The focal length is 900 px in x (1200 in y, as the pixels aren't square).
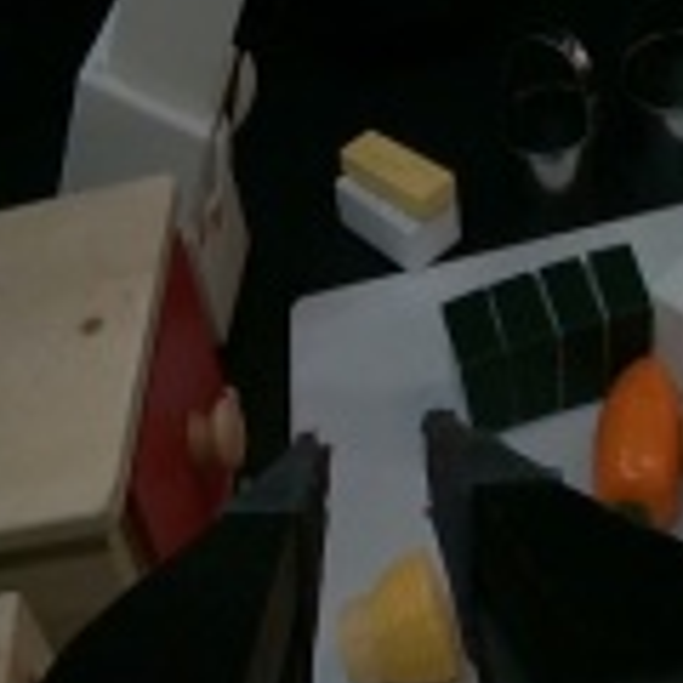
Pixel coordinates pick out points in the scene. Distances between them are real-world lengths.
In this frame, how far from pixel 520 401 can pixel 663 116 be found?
166 millimetres

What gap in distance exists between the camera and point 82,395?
0.32 meters

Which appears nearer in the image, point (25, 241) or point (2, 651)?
point (2, 651)

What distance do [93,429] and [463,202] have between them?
0.27 m

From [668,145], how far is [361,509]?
237 millimetres

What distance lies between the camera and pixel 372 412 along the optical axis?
0.43m

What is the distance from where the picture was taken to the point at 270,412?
0.45 m

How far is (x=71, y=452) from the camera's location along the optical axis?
300 millimetres

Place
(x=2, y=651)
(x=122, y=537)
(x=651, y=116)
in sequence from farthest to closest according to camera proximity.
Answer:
(x=651, y=116), (x=122, y=537), (x=2, y=651)

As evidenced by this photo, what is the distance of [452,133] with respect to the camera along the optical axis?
21.60 inches

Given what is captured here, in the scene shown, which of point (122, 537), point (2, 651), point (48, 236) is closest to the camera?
point (2, 651)

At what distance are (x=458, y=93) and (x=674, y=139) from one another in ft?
0.48

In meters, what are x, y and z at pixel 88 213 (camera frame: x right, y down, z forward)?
(-0.109, -0.041, 0.386)

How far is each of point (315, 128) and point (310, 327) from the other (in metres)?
0.15

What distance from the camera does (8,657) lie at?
231 millimetres

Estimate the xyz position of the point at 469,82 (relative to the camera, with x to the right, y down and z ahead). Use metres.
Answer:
(0.083, -0.127, 0.578)

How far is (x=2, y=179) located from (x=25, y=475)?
0.38 meters

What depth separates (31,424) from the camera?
1.024 feet

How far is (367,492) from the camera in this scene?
0.40m

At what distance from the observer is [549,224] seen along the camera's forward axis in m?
0.48

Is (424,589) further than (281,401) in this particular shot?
No

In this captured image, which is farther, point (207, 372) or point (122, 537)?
point (207, 372)

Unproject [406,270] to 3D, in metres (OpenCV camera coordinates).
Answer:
(0.035, -0.029, 0.484)
